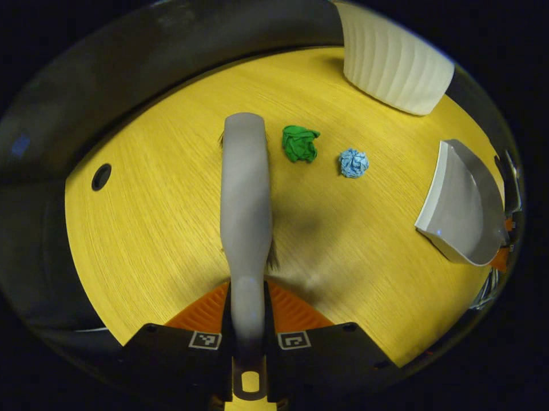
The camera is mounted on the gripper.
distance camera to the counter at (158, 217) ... 148 mm.
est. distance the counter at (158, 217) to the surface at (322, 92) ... 272 mm.
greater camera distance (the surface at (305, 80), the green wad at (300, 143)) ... The surface at (305, 80).
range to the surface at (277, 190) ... 163 mm.
